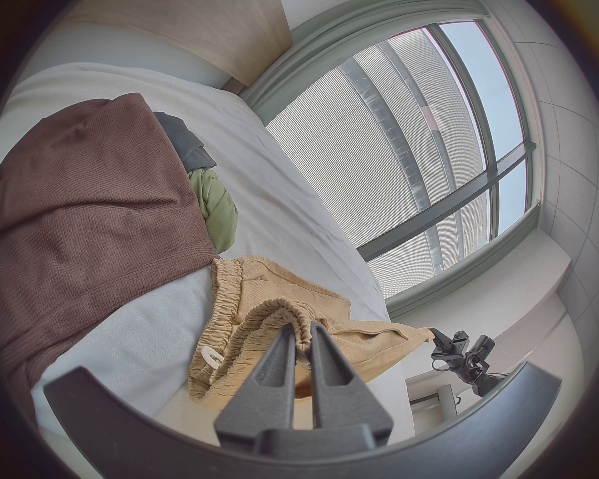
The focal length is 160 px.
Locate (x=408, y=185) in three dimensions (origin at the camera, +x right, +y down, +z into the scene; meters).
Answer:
(0.905, -0.455, 1.141)

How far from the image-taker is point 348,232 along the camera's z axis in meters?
1.435

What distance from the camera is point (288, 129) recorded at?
0.973 meters

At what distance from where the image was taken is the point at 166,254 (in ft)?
0.413

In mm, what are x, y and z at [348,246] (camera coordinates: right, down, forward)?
(335, 41, 1079)

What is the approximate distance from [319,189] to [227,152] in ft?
3.080

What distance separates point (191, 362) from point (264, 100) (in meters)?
1.173

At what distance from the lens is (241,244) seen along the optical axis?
27.2 cm

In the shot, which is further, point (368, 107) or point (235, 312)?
point (368, 107)

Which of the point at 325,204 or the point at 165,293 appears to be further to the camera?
the point at 325,204

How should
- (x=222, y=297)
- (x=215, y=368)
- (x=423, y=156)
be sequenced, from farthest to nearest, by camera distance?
1. (x=423, y=156)
2. (x=222, y=297)
3. (x=215, y=368)

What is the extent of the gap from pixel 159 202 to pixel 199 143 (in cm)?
14.0

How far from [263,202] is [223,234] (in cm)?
20.5

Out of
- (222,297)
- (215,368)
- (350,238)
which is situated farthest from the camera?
(350,238)

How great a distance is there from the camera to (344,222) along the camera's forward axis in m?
1.380

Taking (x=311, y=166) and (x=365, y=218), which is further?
(x=365, y=218)

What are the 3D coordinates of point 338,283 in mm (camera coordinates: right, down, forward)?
(136, 152, 545)

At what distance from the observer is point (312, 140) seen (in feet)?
3.324

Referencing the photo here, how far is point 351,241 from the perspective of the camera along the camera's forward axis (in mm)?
1495

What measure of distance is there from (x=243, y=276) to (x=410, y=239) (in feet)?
5.110

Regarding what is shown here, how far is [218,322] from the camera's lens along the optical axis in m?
0.132

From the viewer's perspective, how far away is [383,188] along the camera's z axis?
1179mm

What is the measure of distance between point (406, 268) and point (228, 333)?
1.783 m
